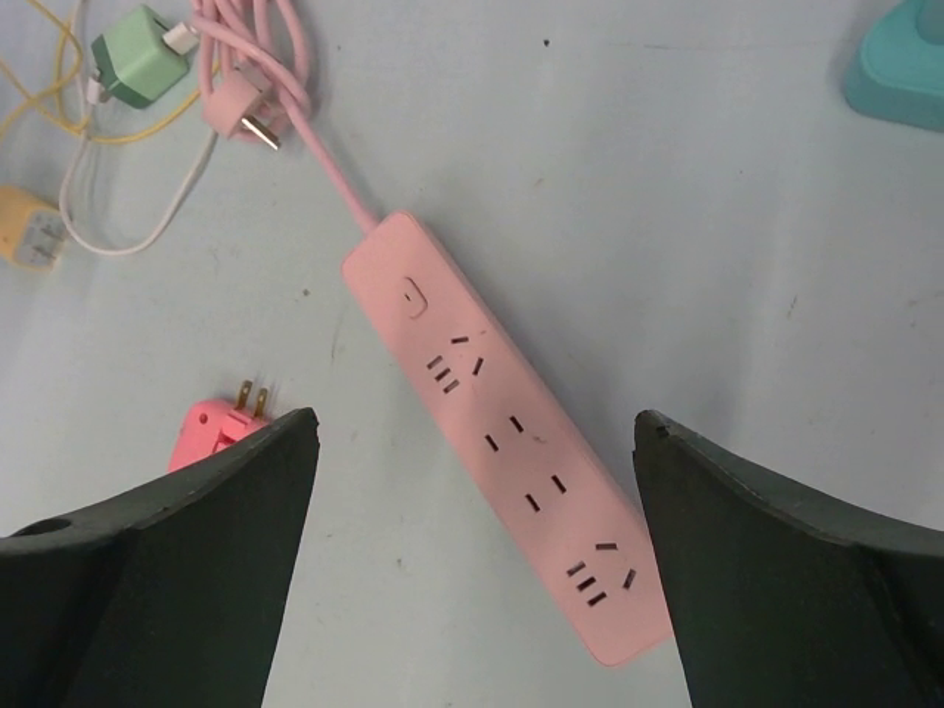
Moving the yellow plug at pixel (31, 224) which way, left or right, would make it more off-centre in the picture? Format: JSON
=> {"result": "left"}
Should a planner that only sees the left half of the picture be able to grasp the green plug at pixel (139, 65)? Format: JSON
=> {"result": "yes"}
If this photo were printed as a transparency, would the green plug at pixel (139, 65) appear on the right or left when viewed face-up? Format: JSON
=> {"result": "left"}
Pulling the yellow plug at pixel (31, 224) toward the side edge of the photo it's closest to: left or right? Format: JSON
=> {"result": "left"}
